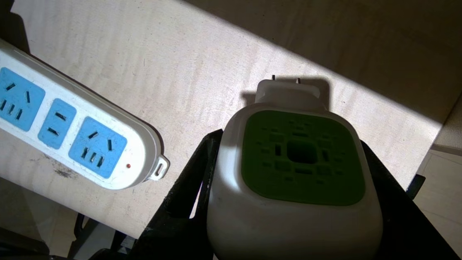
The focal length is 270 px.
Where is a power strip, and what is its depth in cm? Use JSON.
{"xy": [52, 113], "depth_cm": 20.5}
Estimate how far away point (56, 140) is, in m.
0.20
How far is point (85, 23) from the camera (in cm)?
22.1
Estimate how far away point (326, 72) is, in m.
0.20
